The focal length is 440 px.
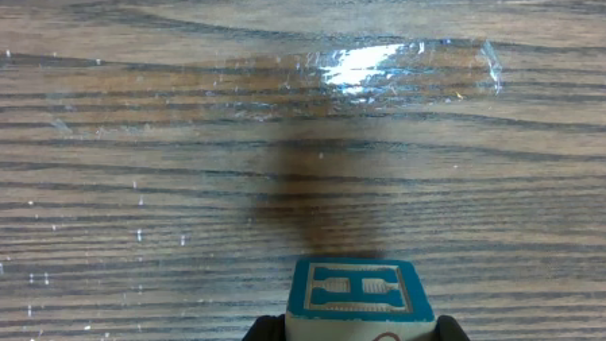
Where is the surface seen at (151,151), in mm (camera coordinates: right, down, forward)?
(-43, -5, 132)

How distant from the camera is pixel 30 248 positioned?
13.7 cm

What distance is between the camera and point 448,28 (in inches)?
4.96

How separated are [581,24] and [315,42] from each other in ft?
0.261

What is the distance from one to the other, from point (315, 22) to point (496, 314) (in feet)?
0.352

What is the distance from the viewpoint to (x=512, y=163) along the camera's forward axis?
13.0 centimetres

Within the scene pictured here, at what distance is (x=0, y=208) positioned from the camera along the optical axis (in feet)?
0.444

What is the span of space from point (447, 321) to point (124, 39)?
0.369ft

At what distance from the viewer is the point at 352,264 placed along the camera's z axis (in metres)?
0.109

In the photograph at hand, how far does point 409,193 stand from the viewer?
13.2 cm

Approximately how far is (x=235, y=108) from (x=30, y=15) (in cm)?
6.1

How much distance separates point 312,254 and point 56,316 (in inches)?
3.17

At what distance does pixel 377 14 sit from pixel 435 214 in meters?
0.062

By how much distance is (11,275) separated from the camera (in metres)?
0.138

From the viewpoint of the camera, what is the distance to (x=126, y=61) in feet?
0.425

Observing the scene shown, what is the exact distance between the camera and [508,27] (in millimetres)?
125

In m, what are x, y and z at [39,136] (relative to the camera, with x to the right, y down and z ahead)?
(-0.075, -0.009, 0.133)

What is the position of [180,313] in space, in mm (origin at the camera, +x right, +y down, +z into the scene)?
(-38, 44, 138)
